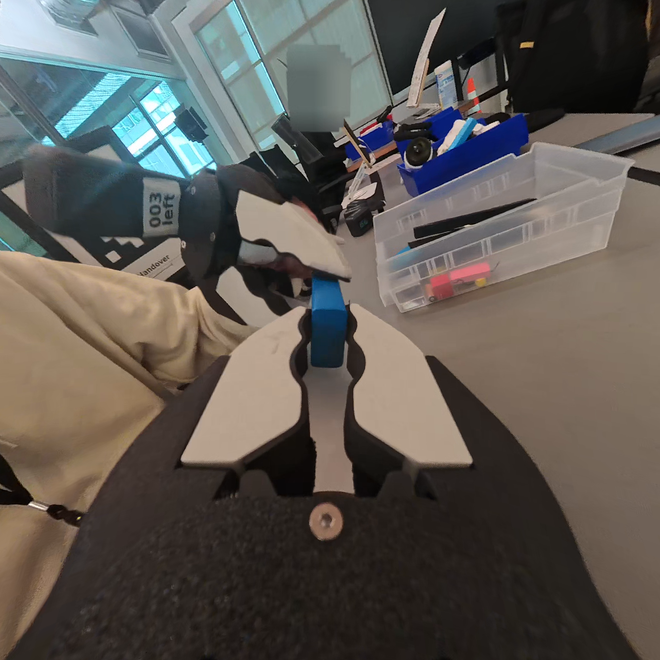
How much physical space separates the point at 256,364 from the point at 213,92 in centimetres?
578.4

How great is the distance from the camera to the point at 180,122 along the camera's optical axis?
311.8 cm

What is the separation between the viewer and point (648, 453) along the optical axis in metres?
0.194

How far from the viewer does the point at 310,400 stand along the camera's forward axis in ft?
1.276

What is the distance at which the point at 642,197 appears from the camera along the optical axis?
0.391m

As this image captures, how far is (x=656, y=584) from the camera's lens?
0.506 feet

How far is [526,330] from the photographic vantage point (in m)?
0.315

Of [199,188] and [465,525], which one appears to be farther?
[199,188]

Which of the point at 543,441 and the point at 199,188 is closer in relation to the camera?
the point at 199,188

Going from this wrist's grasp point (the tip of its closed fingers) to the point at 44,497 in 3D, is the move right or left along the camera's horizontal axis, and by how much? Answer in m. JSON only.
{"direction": "left", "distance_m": 0.300}

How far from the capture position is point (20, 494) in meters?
0.276

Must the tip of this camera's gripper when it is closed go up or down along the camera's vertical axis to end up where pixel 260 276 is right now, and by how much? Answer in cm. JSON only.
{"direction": "up", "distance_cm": 2.7}

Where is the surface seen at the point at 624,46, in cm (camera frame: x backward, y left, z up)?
(-102.3, -108.6, 104.7)

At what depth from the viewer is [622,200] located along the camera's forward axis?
404 mm

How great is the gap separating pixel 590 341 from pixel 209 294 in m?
0.353

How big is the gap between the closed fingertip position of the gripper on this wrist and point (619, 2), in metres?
1.754

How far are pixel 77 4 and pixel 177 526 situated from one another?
171.97 inches

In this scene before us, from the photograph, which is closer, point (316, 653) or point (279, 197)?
point (316, 653)

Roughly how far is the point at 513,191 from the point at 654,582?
1.725ft

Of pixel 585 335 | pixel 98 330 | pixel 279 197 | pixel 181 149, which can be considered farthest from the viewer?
pixel 181 149

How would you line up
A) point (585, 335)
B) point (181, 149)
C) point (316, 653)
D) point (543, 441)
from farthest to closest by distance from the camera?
1. point (181, 149)
2. point (585, 335)
3. point (543, 441)
4. point (316, 653)

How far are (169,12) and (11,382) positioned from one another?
18.584 feet

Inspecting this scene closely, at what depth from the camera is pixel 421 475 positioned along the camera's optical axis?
62 millimetres

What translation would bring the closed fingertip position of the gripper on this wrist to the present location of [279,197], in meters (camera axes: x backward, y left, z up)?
(-0.013, 0.028, 0.065)

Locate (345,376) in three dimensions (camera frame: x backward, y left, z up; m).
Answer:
(-0.393, -0.022, -0.066)

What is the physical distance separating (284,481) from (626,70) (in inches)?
70.96

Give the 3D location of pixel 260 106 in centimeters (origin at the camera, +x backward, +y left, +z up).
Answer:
(-436.9, 110.4, 353.3)
